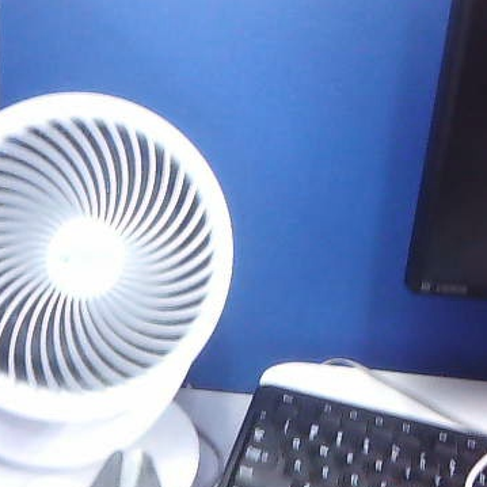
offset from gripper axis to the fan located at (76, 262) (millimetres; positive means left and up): +60, -119
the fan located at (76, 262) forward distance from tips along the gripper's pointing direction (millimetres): 236
